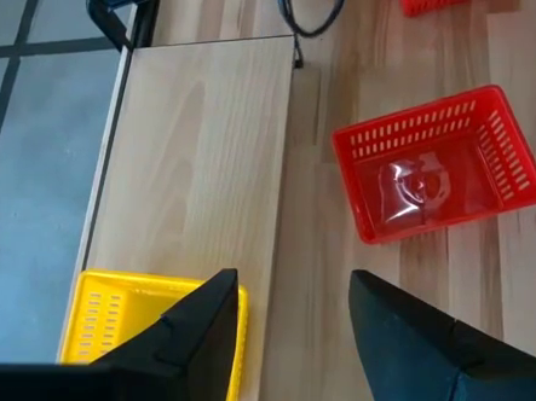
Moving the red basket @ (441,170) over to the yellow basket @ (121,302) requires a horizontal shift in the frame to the left.
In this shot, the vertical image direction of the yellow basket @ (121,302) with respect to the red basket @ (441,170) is down.
